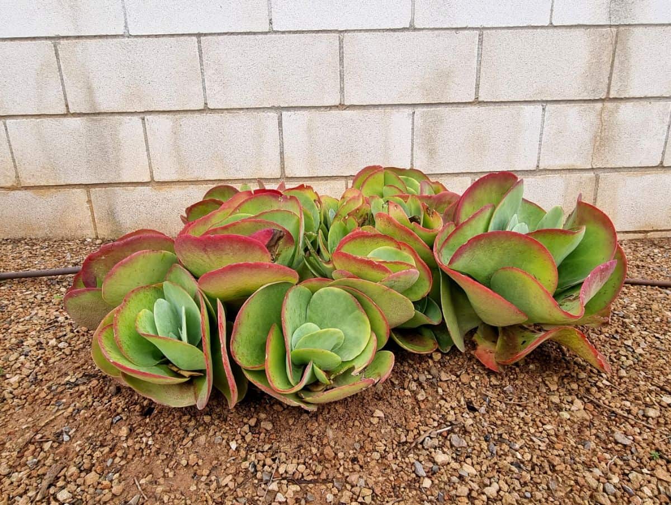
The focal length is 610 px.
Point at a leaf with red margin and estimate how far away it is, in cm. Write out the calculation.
Pixel: (543, 298)
Edge pixels: (492, 289), (592, 296)
Apparent span = √((592 − 492)² + (296 − 289)²) = 100 px
True span ≈ 20.0 cm
Distance = focal length × true span / apparent span = 610 × 20.0 / 100 = 122.0 cm
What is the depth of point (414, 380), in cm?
134.6
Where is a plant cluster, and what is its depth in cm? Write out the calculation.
Pixel: (341, 287)
Edge pixels: (71, 315), (623, 255)
Apparent span = √((623 − 71)² + (315 − 255)²) = 555 px
True span ≈ 112.5 cm
Distance = focal length × true span / apparent span = 610 × 112.5 / 555 = 123.6 cm
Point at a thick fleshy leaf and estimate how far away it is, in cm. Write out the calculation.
Pixel: (533, 338)
Edge pixels: (499, 339), (601, 354)
Apparent span = √((601 − 499)² + (354 − 339)²) = 103 px
True span ≈ 22.4 cm
Distance = focal length × true span / apparent span = 610 × 22.4 / 103 = 132.7 cm
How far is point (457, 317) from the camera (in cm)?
137.7
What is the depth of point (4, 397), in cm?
134.3
